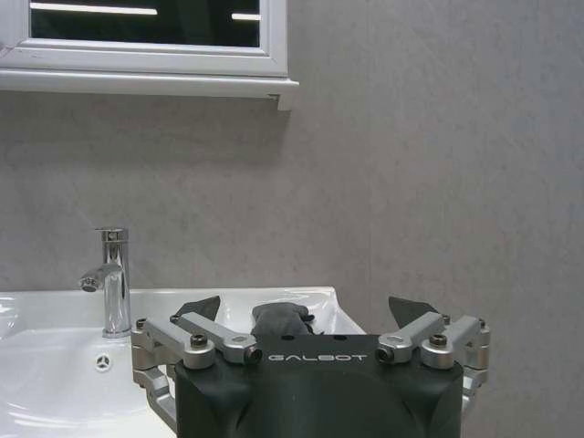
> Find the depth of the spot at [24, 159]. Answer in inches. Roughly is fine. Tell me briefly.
Close to 27 inches.
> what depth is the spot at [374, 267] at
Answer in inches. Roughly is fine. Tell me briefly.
Approximately 29 inches.
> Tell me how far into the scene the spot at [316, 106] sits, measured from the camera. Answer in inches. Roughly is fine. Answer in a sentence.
The depth is 29 inches.
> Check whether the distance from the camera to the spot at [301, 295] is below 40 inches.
yes
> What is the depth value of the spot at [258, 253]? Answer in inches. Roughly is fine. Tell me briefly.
About 28 inches from the camera.
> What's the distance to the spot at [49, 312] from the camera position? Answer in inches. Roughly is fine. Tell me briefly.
Roughly 26 inches.
